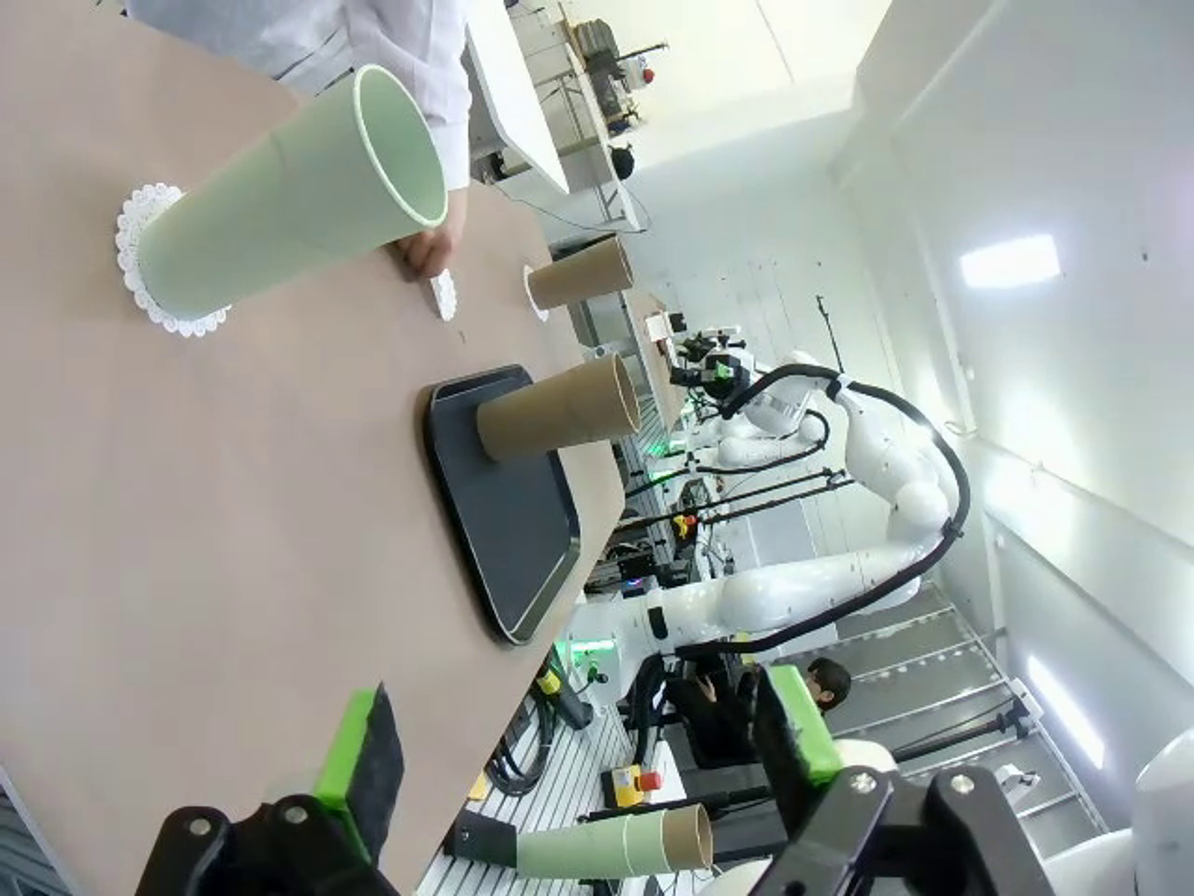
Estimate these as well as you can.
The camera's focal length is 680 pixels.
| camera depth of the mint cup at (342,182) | 25.8 cm |
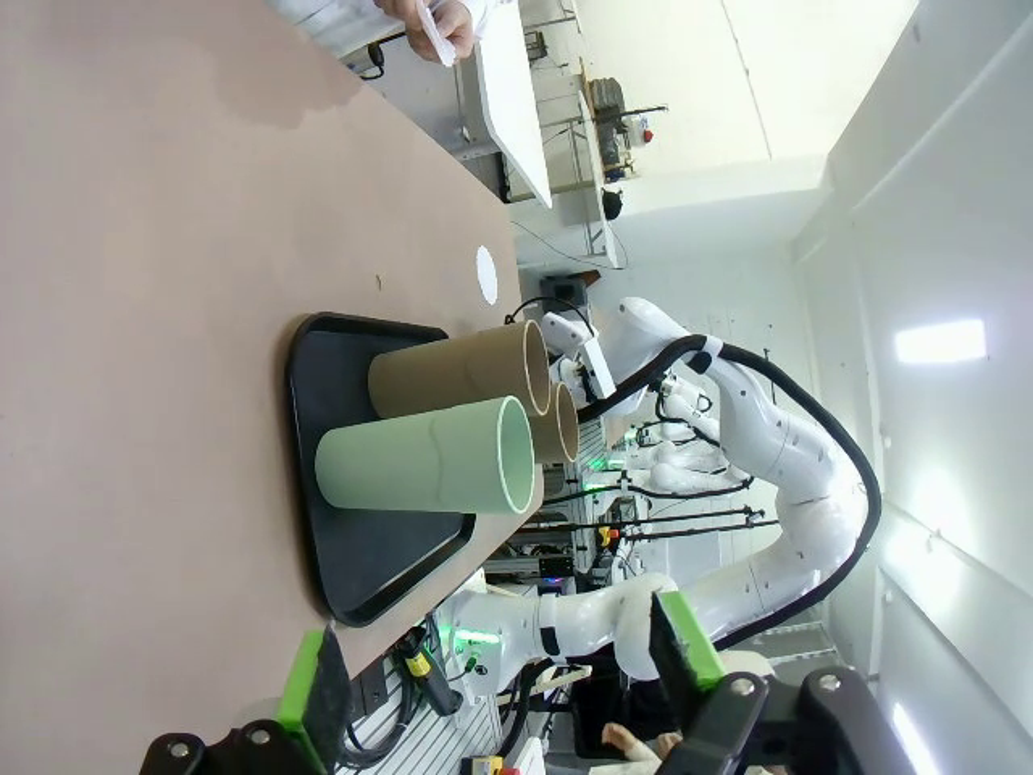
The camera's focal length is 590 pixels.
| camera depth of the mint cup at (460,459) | 38.5 cm |
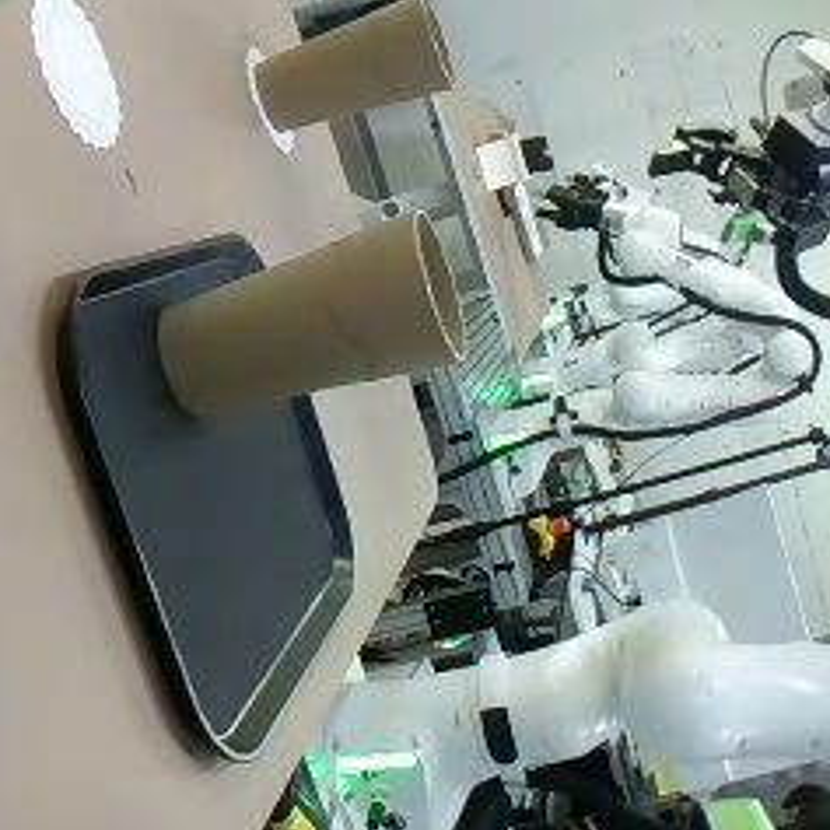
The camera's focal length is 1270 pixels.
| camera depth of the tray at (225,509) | 77.5 cm |
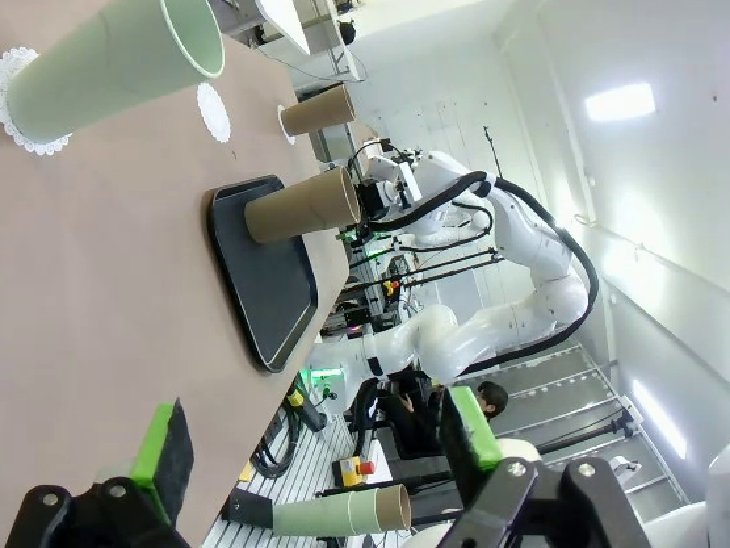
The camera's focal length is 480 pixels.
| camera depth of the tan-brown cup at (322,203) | 64.8 cm |
